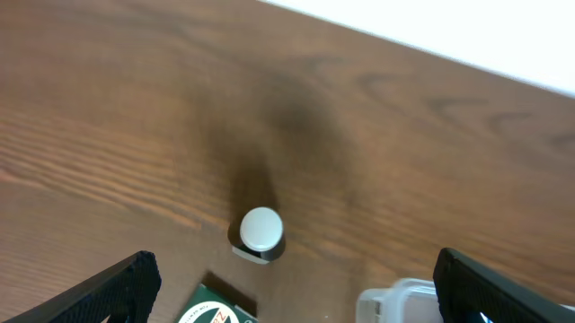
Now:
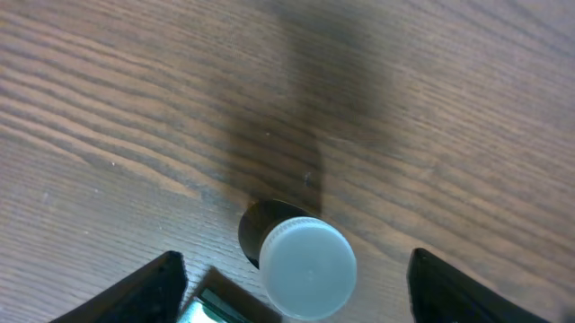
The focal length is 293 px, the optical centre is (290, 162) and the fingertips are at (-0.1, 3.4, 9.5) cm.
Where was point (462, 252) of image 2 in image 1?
[371, 252]
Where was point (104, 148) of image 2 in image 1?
[139, 199]
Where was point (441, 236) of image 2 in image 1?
[356, 243]
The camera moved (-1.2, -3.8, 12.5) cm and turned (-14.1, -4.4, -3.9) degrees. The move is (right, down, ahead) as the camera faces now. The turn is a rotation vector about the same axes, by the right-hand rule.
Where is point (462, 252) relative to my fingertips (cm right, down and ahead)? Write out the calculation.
In image 1: (371, 252)
Lens distortion: small
With the camera's turn undone = (371, 252) rotated by (14.1, 4.4, 3.9) degrees = (388, 184)
Disparity in x = 388 - 462 = -74 px
Pixels from centre = 388 - 290 = 98 px
Depth = (focal length * move right - pixels from centre * move ahead) / disparity = (293 * (-1.2) - 98 * 12.5) / (-74) = (-351.6 - 1225) / (-74) = -1576.6 / (-74) = 21.3 cm
Right of the camera ≈ 12.7 cm
Down from the camera ≈ 6.6 cm
Offset = (right, down, depth) - fingertips = (12.7, 6.6, 21.3) - (-0.1, 3.4, 9.5) = (12.8, 3.2, 11.8) cm
Between the fingers? no
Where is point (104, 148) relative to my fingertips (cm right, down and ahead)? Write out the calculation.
In image 1: (139, 199)
Lens distortion: small
With the camera's turn undone = (139, 199) rotated by (14.1, 4.4, 3.9) degrees = (166, 117)
Disparity in x = 166 - 104 = 62 px
Pixels from centre = 166 - 290 = -124 px
Depth = (focal length * move right - pixels from centre * move ahead) / disparity = (293 * (-1.2) - (-124) * 12.5) / 62 = (-351.6 - (-1550)) / 62 = 1198.4 / 62 = 19.3 cm
Right of the camera = (x - centre x) * depth / focal length = (104 - 290) * 19.3 / 293 = -12.3 cm
Down from the camera = (y - centre y) * depth / focal length = (148 - 162) * 19.3 / 293 = -0.9 cm
Offset = (right, down, depth) - fingertips = (-12.3, -0.9, 19.3) - (-0.1, 3.4, 9.5) = (-12.2, -4.3, 9.8) cm
Between the fingers? no
